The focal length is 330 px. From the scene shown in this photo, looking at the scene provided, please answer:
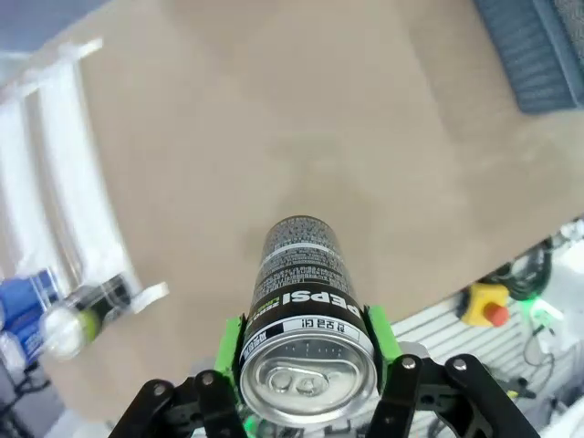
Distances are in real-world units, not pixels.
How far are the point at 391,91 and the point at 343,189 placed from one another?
14.4 cm

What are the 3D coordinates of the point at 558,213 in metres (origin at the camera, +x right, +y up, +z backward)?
(0.434, 0.038, -0.428)

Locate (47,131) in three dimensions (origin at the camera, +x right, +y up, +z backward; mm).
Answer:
(-360, 150, -361)

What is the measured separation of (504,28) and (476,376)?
0.49 m

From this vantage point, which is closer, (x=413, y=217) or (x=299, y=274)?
(x=299, y=274)

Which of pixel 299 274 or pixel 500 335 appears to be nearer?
pixel 299 274

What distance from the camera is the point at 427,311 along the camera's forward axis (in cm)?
58.3

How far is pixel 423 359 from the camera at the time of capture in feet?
0.37

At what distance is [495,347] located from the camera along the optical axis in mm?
607

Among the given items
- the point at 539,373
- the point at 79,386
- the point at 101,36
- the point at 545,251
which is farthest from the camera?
the point at 539,373

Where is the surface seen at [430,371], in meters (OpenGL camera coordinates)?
(0.047, -0.048, -0.105)

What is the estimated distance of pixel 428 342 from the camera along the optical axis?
1.949 ft

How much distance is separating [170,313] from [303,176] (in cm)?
25.2

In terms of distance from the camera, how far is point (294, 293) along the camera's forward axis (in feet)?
0.43

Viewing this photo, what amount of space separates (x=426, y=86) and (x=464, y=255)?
0.24 m

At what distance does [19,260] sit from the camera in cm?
38.6

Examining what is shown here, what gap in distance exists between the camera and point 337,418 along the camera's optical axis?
0.12m

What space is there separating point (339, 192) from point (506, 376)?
60.9 centimetres

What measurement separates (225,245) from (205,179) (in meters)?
0.09

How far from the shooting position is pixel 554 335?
547 mm

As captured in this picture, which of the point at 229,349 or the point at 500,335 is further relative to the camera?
the point at 500,335

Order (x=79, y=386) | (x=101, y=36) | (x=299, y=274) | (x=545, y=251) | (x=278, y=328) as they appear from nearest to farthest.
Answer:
(x=278, y=328)
(x=299, y=274)
(x=101, y=36)
(x=79, y=386)
(x=545, y=251)

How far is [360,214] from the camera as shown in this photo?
0.41 meters
